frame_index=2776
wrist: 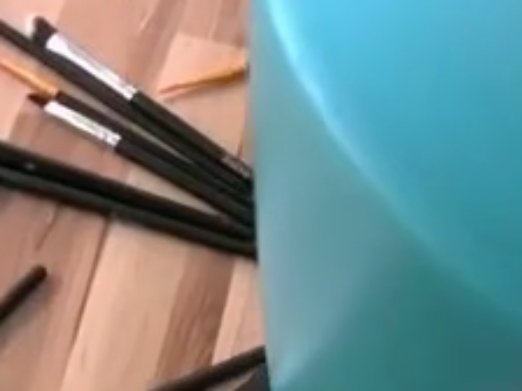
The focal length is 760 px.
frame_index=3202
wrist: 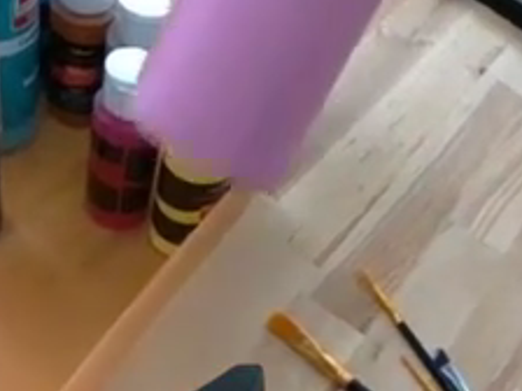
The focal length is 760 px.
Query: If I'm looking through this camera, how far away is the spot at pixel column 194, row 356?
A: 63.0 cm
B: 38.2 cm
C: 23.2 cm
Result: B: 38.2 cm
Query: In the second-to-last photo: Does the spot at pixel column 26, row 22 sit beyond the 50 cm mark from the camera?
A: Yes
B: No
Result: B: No
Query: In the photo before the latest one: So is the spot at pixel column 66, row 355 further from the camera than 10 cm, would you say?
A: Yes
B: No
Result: A: Yes
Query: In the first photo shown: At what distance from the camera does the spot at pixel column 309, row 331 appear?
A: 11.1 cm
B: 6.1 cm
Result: B: 6.1 cm
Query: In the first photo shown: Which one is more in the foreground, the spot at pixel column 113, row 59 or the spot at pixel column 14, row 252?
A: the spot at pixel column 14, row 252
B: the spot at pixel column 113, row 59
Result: A: the spot at pixel column 14, row 252
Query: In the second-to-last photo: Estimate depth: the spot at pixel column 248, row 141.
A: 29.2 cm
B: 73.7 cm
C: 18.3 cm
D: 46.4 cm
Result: A: 29.2 cm
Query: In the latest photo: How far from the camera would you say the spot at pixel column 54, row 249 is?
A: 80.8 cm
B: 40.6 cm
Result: B: 40.6 cm
